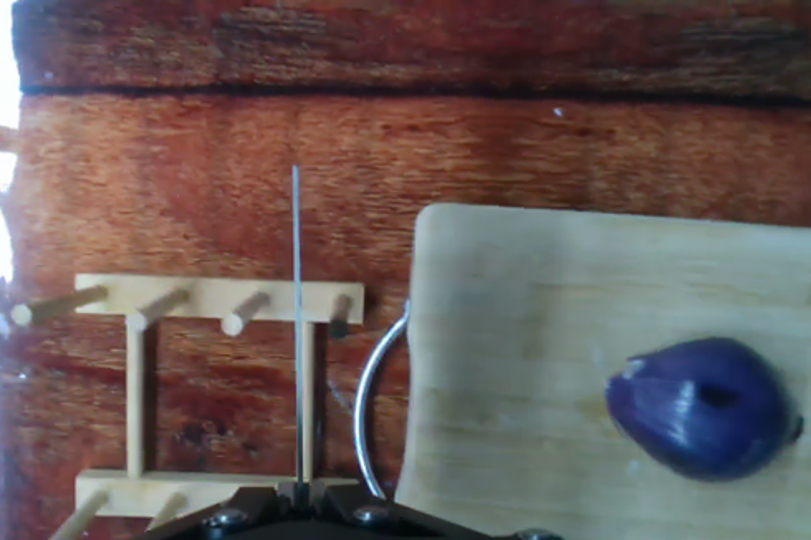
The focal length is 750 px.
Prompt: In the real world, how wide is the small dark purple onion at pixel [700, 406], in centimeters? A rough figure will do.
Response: 7 cm

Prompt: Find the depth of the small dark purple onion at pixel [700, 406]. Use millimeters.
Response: 363 mm

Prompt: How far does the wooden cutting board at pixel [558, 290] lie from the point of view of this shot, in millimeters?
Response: 389 mm

